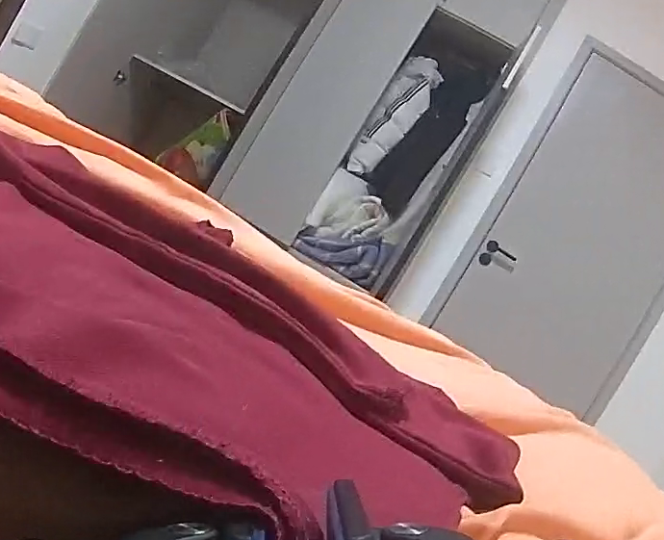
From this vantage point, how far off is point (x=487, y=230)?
about 313.1 centimeters

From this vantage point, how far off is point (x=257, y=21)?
about 395.2 centimeters

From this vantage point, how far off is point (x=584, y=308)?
about 304.4 centimeters

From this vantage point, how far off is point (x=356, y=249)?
about 320.9 centimeters

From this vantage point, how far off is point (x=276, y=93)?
about 314.3 centimeters

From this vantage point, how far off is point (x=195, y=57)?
about 402.0 centimeters

